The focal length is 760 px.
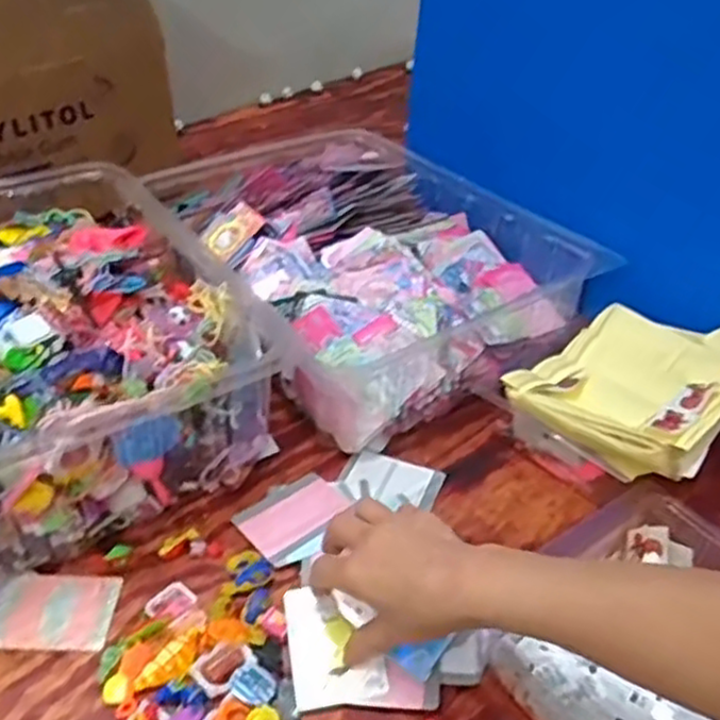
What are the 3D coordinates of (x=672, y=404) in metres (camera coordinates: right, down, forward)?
(0.262, 0.037, 0.640)

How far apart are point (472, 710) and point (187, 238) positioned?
0.484 metres

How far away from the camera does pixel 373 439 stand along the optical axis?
0.696m

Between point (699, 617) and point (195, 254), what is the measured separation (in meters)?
0.528

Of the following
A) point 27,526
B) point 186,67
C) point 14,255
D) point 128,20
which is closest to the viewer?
point 27,526

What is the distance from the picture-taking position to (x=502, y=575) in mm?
442

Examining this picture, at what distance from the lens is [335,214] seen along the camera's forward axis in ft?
2.742

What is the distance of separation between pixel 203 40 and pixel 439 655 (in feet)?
4.672

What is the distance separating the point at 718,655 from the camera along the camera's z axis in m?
0.371

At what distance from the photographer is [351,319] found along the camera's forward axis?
2.366 feet

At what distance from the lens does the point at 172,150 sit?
1.106 meters

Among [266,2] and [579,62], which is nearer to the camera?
[579,62]

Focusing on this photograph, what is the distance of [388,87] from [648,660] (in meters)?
1.261

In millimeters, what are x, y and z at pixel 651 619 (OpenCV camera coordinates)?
(149, 132, 391)

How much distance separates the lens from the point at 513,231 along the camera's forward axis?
824 mm

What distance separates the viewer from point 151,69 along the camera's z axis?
1021 millimetres

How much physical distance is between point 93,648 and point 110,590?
4.7 centimetres

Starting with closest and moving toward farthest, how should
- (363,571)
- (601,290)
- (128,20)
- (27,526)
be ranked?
(363,571) → (27,526) → (601,290) → (128,20)

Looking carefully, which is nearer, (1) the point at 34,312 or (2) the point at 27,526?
(2) the point at 27,526

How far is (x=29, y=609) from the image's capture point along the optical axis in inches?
22.44

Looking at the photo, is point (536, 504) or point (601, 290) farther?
point (601, 290)

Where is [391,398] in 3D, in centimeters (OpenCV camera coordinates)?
(2.8, 3.4, 68.0)

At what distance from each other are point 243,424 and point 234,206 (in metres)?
0.329
